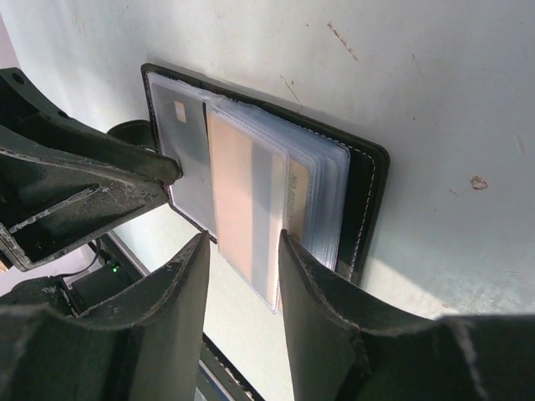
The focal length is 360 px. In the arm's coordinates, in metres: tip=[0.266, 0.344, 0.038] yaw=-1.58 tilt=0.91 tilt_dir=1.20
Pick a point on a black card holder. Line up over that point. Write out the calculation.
Black card holder: at (369, 166)
Where the gripper would land: (271, 226)
Error right in the picture ≈ 0.035 m
Error up in the picture ≈ 0.041 m
Picture right, in the arm's axes = (cos(yaw), sin(yaw)) = (cos(-1.58), sin(-1.58)) = (-0.009, -1.000)
Picture up, in the arm's axes = (-sin(yaw), cos(yaw)) = (1.000, -0.009)
Move = error right × picture right + error up × picture up = 0.035 × (-0.009, -1.000) + 0.041 × (1.000, -0.009) = (0.041, -0.035) m
New position = tip + move = (0.266, 0.344) + (0.041, -0.035) = (0.307, 0.309) m
Length of the move = √(0.041² + (-0.035)²) = 0.054 m
Already lined up (within 0.02 m)? 0.054 ≥ 0.02, so no
